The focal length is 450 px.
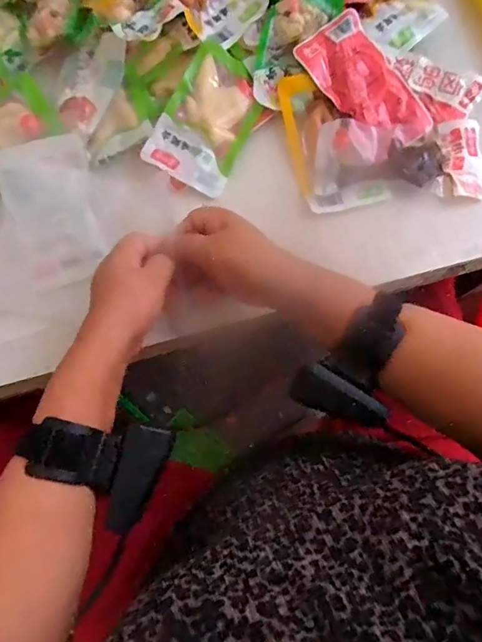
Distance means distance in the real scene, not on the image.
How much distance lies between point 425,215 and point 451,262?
1.99 inches

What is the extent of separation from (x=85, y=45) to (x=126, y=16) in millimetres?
53

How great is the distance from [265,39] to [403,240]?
0.798ft

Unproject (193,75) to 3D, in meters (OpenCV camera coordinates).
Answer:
(-0.046, -0.240, 0.435)

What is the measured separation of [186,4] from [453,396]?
0.44 metres

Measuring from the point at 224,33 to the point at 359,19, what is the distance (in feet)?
0.44

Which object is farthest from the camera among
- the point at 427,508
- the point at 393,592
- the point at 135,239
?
the point at 135,239

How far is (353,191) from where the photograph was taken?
0.42m

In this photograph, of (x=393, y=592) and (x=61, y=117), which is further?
(x=61, y=117)

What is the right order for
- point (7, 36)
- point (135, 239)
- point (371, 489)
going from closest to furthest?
1. point (371, 489)
2. point (135, 239)
3. point (7, 36)

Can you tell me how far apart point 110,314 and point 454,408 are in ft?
0.82

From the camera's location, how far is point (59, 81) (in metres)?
0.45

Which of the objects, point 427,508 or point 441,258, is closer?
point 427,508

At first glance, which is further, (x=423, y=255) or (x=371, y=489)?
(x=423, y=255)

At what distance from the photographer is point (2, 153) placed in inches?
16.57

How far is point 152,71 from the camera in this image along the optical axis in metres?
0.45

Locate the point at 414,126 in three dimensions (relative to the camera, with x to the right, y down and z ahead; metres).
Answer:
(0.169, -0.189, 0.435)

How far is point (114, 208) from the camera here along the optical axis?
1.362 ft

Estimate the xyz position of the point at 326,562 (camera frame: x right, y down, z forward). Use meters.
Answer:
(0.038, 0.108, 0.199)

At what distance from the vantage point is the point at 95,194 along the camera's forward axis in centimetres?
41.6

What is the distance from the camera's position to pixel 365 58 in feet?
1.42

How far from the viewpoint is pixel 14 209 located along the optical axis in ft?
1.36

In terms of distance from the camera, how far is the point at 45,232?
1.348ft
